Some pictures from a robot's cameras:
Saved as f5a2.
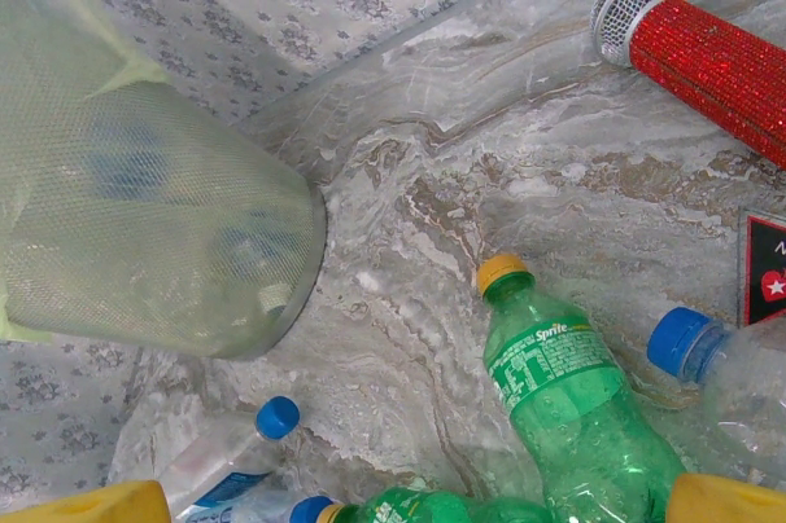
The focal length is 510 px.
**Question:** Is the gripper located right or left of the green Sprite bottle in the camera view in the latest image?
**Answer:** left

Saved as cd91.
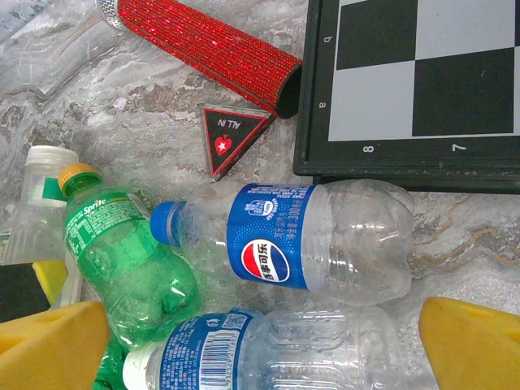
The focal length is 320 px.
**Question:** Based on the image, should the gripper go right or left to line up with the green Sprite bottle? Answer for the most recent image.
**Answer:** left

